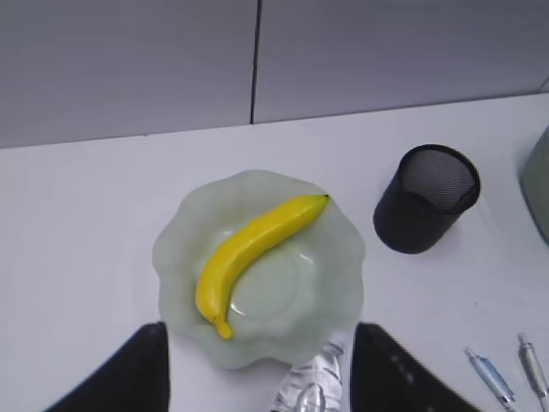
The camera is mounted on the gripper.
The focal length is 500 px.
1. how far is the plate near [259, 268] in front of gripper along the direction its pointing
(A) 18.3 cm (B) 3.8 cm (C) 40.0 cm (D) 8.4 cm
(C)
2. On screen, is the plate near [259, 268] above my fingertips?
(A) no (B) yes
(B)
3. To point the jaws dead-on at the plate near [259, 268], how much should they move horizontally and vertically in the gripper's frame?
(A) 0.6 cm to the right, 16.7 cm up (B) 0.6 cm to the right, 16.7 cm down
(B)
